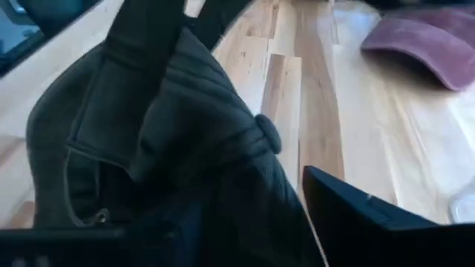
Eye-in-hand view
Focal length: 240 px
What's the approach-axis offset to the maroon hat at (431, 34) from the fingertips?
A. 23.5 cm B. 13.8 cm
A
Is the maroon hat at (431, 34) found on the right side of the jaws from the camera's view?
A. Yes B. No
A
